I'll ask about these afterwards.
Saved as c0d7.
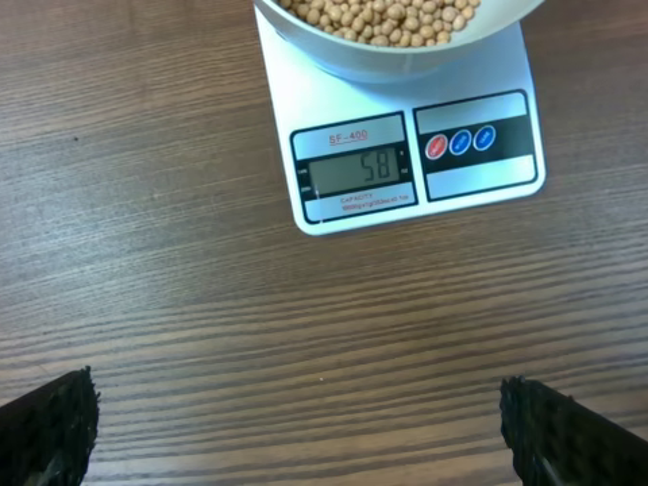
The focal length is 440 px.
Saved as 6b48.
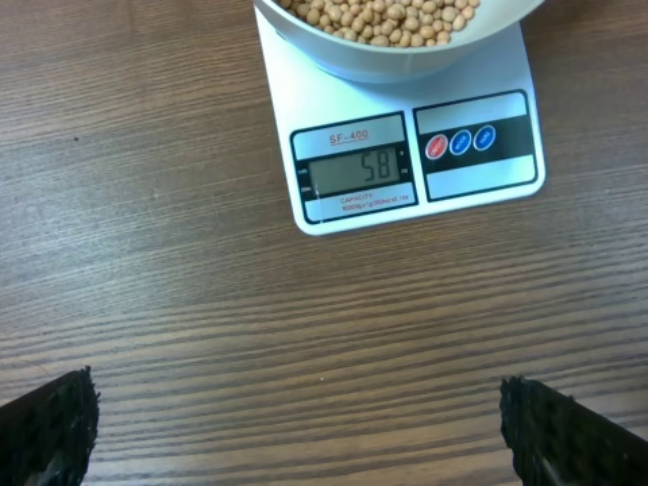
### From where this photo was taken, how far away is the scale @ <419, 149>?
25.9 cm

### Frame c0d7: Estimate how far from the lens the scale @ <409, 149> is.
25.8 cm

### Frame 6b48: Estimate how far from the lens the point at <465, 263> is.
27.6 cm

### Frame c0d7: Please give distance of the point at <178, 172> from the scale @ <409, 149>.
14.3 cm

